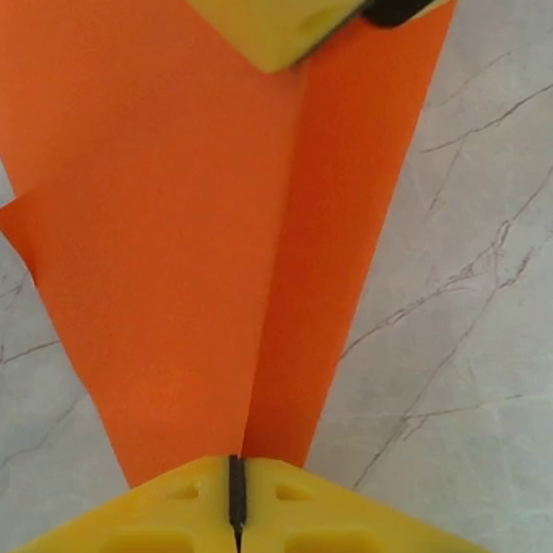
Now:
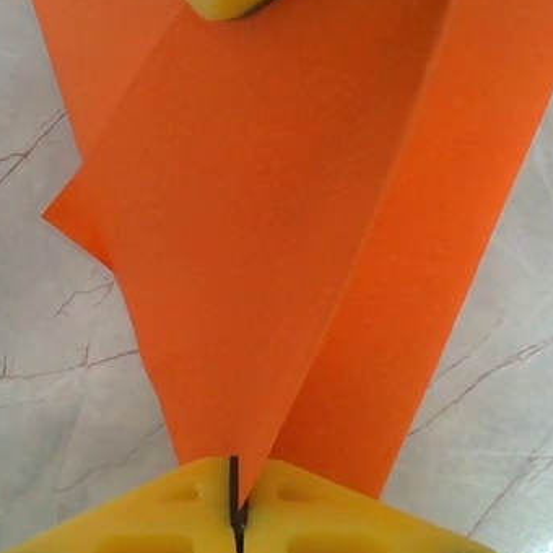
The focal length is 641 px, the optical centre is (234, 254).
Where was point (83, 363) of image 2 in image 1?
[0, 360]
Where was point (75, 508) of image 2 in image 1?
out of view
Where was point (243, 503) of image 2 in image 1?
on the gripper
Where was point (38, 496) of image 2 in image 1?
out of view
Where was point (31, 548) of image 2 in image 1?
on the gripper
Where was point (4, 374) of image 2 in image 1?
out of view
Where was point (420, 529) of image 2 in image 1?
on the gripper
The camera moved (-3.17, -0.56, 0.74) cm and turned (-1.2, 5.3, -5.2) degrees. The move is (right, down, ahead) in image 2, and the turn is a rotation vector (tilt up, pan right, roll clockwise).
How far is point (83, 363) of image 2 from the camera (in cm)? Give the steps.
In image 1: (0, 360)
Lens distortion: small
Corrected for the turn = (0, 360) rotated by (1.2, -5.3, 5.2) degrees = (-77, 325)
Parallax in x = -77 − 83 = -160 px
Pixels from centre = -77 − 234 = -311 px
Depth = (focal length × move right − pixels from centre × move ahead) / parallax = (641 × (-3.17) − (-311) × 0.74) / (-160) = (-2031.97 − (-230.14)) / (-160) = -1801.83 / (-160) = 11.3 cm
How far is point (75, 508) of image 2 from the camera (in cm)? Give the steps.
In image 1: out of view, so can't triangulate
Estimated depth ≈ 10.7 cm
